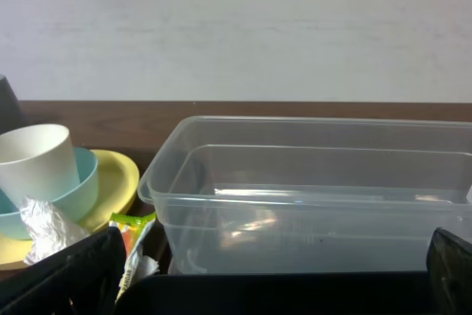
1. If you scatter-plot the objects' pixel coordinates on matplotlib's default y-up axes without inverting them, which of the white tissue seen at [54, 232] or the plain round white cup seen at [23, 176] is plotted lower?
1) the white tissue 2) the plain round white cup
2
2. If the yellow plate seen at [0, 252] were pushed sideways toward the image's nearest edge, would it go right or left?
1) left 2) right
1
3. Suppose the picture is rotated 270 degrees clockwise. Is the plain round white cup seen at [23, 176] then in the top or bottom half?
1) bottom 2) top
1
